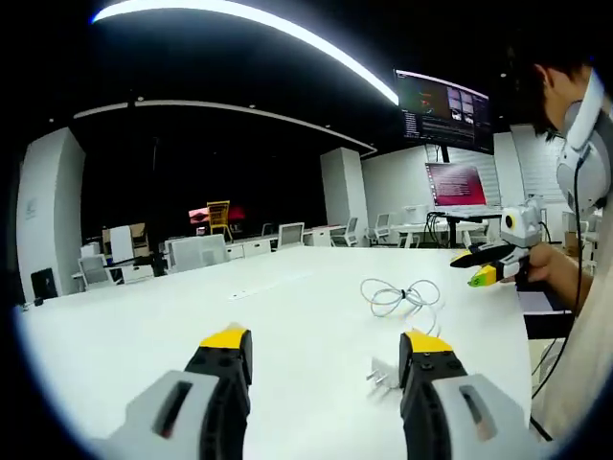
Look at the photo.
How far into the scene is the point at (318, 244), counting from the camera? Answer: 3.17 m
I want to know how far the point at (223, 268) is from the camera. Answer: 0.88 m
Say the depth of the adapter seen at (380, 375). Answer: 0.17 m
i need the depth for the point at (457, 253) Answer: 0.63 m
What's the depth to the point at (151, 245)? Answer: 2.30 m
